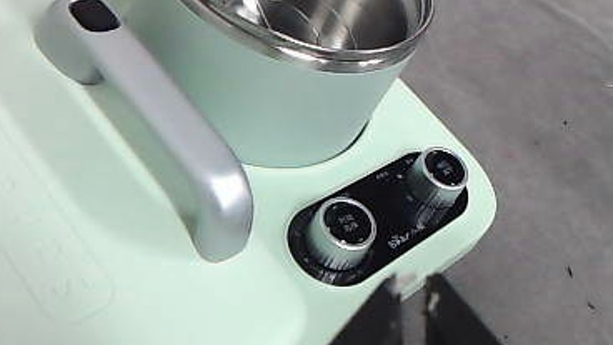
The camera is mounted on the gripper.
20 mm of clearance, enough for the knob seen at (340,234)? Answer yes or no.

no

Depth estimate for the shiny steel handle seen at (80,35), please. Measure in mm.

approximately 331 mm

